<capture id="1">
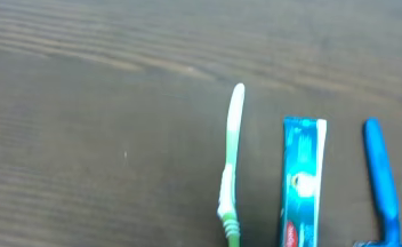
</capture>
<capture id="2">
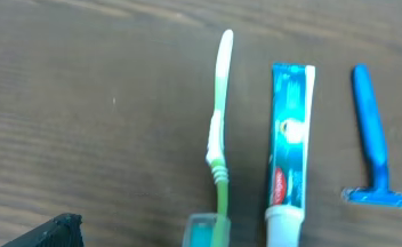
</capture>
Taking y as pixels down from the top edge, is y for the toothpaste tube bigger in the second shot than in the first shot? no
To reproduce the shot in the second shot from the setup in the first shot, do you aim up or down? down
